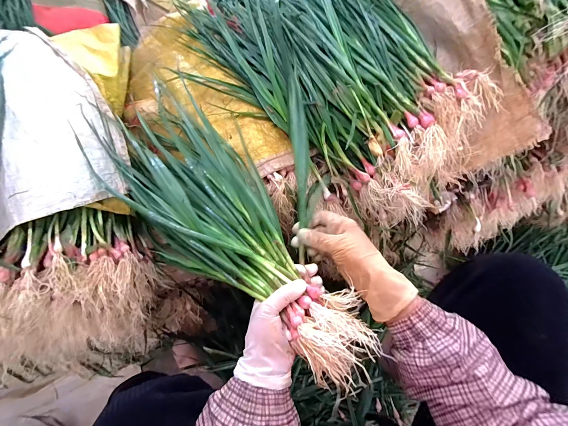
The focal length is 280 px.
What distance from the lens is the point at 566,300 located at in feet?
1.200

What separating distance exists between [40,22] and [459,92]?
903 mm

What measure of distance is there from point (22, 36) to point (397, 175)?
2.541 feet

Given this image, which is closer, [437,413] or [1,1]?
[437,413]

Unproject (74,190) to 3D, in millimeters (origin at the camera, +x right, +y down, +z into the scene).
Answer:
(-328, -35, 435)

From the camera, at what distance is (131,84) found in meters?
0.661

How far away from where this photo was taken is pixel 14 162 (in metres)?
0.425

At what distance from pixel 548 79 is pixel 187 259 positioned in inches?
23.98

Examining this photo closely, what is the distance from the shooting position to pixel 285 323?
0.341 metres

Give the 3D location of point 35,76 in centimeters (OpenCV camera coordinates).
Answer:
(-44.3, -24.3, 49.5)

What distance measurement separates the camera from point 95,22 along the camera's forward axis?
703 mm

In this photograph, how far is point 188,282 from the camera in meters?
0.536

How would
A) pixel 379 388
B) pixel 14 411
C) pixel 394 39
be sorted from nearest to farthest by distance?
pixel 394 39, pixel 379 388, pixel 14 411

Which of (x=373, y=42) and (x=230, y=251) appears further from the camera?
(x=373, y=42)

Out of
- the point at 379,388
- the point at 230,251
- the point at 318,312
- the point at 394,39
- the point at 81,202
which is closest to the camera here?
the point at 318,312

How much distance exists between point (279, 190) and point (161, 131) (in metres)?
0.275

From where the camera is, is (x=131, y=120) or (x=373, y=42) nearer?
(x=373, y=42)

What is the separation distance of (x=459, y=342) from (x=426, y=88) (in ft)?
1.267

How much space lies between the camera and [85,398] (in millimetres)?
775

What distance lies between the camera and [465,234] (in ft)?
2.122

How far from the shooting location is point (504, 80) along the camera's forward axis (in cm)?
41.7

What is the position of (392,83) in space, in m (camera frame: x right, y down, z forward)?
(0.186, -0.222, 0.475)

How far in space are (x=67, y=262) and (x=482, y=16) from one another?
72.4 cm
